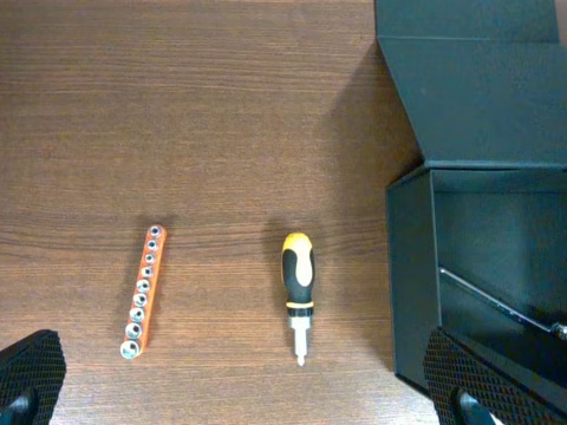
Query: What depth does the camera see the surface at <5, 136> at (cm)?
Result: Approximately 35.9 centimeters.
Query: So how far is the surface at <118, 315> from the surface at <5, 136> (cm)?
Result: 21.5 centimeters or so.
Query: Give me the range from the camera to the surface at <330, 399>. I need it in cm.
Result: Roughly 35.9 centimeters.
Query: Which sits further from the lens, the surface at <435, 28> or the surface at <306, 344>?
Result: The surface at <435, 28> is farther.
Query: Hey, which is nearer the camera, the surface at <282, 183> or the surface at <23, 398>?
Result: I'd say the surface at <23, 398>.
